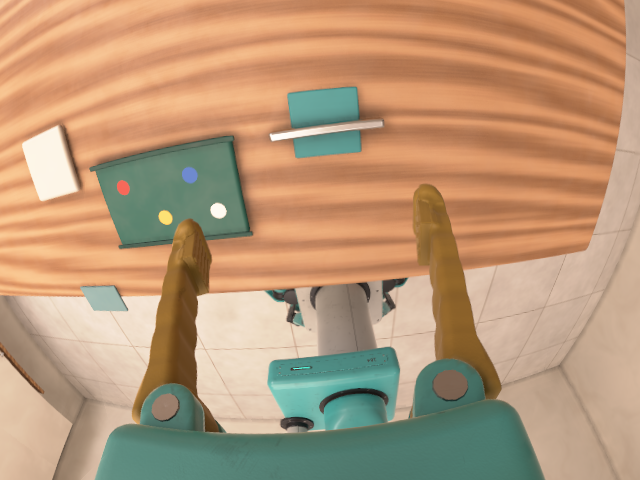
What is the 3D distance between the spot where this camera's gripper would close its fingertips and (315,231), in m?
0.284

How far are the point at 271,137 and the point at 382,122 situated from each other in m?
0.142

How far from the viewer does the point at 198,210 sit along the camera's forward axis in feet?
1.372

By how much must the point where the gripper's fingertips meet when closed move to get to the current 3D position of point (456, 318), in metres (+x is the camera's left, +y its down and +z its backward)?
(-0.050, 0.034, 0.091)

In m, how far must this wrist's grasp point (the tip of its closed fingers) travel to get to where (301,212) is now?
0.269

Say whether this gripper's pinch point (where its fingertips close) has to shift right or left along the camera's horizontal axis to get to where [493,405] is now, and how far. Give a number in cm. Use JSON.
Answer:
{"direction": "right", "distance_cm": 4.3}

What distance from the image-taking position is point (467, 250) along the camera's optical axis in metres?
0.491

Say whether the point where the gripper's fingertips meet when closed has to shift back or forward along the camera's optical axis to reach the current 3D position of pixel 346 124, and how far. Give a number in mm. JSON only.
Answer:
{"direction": "forward", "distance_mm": 183}

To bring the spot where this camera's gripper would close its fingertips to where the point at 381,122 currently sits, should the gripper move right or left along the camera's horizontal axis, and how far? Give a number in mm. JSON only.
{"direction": "right", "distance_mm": 86}

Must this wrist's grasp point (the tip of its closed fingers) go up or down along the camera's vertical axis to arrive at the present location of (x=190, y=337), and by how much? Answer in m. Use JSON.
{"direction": "down", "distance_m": 0.050}

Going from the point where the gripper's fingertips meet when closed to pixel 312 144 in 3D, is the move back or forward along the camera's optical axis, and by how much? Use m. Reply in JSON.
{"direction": "forward", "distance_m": 0.208}

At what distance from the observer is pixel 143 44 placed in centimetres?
29.8

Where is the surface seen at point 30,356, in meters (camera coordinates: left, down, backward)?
(2.721, 1.095, -1.747)

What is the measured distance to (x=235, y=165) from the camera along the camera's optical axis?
39.0 cm

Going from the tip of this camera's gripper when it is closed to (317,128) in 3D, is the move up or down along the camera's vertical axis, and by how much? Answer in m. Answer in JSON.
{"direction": "up", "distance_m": 0.130}

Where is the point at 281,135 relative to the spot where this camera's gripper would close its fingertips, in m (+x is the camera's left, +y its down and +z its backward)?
(0.041, -0.122, -0.187)

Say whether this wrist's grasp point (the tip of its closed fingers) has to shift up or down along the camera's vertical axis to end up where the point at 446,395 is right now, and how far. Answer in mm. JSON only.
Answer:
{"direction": "down", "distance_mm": 47}

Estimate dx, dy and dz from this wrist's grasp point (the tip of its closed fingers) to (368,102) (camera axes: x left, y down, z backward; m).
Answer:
(-0.071, -0.170, -0.186)
